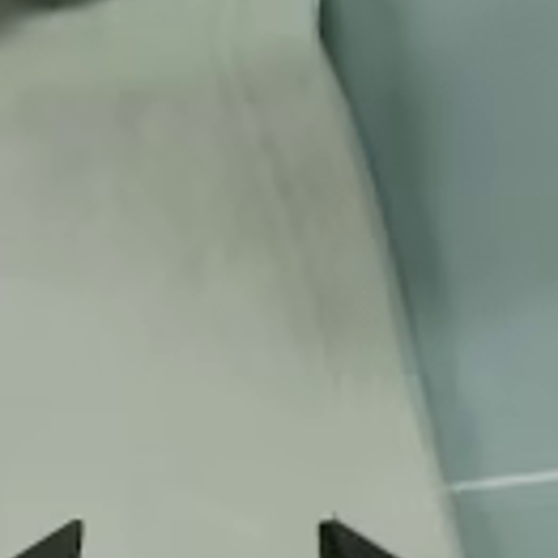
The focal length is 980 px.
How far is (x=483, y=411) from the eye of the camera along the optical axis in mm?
214

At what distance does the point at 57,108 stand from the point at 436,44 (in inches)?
3.62

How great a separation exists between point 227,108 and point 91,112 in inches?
1.42

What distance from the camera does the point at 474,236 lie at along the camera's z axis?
205 mm

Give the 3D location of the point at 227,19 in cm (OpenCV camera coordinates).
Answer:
(-1.1, -5.5, 21.4)

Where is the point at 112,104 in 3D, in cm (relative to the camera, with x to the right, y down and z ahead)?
(-3.9, -4.1, 23.0)

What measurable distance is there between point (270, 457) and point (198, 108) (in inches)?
3.37

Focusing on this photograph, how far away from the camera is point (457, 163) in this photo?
0.204 m

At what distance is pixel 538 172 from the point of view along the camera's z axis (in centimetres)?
19.8

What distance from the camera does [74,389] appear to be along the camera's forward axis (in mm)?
259

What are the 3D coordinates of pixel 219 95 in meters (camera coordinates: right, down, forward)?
(-0.013, -0.040, 0.219)

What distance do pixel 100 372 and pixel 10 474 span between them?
52 mm

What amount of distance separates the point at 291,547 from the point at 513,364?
0.249 feet

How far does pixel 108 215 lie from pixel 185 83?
39mm

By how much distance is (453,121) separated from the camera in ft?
0.663

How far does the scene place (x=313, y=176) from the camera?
215 mm

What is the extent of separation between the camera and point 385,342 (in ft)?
0.718

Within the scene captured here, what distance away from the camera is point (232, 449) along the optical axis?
0.243 meters
